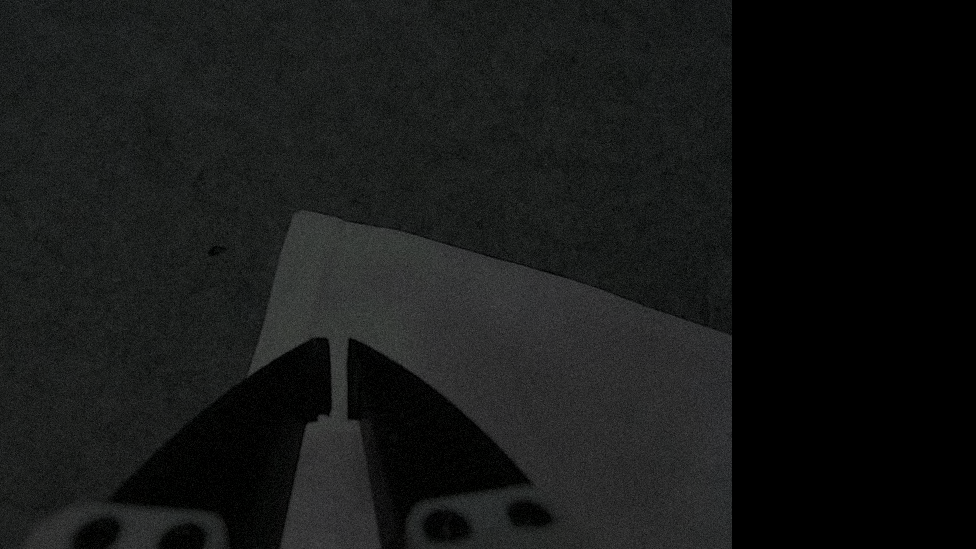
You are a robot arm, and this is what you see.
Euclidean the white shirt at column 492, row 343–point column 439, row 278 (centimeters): 3.3
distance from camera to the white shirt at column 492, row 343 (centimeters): 20.5
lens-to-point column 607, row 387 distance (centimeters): 20.2
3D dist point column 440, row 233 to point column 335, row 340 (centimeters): 6.0
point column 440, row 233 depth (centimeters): 21.1
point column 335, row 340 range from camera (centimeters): 20.6
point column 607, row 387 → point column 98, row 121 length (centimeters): 23.3
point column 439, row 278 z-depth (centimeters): 20.8
